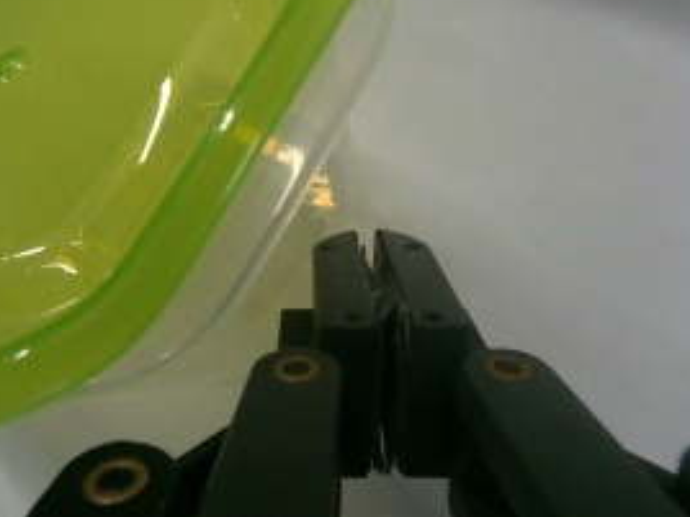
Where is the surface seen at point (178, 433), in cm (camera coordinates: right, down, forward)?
(-3.0, 3.2, 10.0)

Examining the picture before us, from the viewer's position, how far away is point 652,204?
4.32 inches

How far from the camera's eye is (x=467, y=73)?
0.131 metres

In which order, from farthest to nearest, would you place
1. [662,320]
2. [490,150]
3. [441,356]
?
[490,150] > [662,320] > [441,356]

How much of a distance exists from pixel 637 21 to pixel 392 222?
0.070 metres

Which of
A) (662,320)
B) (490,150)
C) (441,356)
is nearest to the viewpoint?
(441,356)

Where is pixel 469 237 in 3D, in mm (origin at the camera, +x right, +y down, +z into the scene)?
(26, -4, 117)

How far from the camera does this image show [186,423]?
10.1cm

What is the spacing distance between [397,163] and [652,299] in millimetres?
58

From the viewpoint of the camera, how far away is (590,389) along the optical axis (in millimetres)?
102

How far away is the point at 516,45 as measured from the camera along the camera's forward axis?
0.130m

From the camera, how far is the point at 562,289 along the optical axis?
109mm

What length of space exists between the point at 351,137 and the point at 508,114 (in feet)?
0.115

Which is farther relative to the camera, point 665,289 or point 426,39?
point 426,39

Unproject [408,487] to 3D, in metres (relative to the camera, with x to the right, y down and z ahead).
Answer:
(0.011, 0.040, 0.099)

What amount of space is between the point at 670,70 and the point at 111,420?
0.134m

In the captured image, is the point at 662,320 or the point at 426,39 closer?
the point at 662,320

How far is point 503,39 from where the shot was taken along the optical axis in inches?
5.17

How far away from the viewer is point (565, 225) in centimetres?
11.3

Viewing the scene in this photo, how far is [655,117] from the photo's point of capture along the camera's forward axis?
11.5 cm

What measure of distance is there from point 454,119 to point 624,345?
0.193ft

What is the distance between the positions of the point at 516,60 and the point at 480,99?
0.013 metres

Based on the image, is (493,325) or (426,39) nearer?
(493,325)
